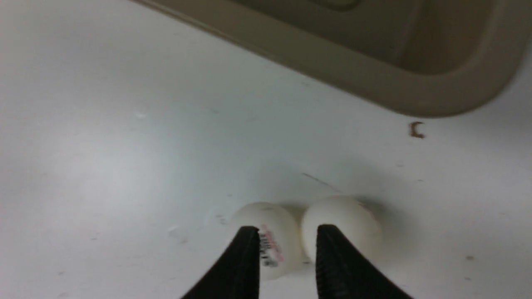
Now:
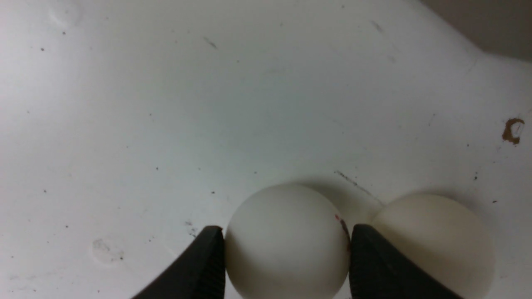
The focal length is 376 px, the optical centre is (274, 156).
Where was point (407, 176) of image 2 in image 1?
[349, 170]
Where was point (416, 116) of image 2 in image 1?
[346, 131]
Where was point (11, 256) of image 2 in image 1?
[127, 245]
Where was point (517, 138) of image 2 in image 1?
[421, 134]
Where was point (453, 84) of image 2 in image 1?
[366, 108]
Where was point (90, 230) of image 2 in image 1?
[166, 225]
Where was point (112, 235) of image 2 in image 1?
[178, 227]
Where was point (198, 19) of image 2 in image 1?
[212, 102]
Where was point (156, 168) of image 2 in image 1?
[198, 185]
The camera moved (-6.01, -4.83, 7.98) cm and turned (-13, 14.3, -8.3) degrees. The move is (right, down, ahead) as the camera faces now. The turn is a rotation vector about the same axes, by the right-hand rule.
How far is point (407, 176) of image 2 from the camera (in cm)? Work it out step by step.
Same point in image 1: (349, 170)
Lens distortion: small
Corrected for the turn = (349, 170) rotated by (13, -14.3, 8.3) degrees = (258, 88)
Disparity in x = 258 - 407 = -149 px
Pixels from centre = 258 - 274 = -16 px
Depth = (focal length * move right - pixels from centre * move ahead) / disparity = (376 * (-6.01) - (-16) * 7.98) / (-149) = (-2259.76 - (-127.68)) / (-149) = -2132.08 / (-149) = 14.3 cm
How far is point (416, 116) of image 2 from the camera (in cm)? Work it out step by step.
Same point in image 1: (346, 131)
Lens distortion: small
Corrected for the turn = (346, 131) rotated by (13, -14.3, 8.3) degrees = (261, 48)
Disparity in x = 261 - 416 = -155 px
Pixels from centre = 261 - 274 = -13 px
Depth = (focal length * move right - pixels from centre * move ahead) / disparity = (376 * (-6.01) - (-13) * 7.98) / (-155) = (-2259.76 - (-103.74)) / (-155) = -2156.02 / (-155) = 13.9 cm
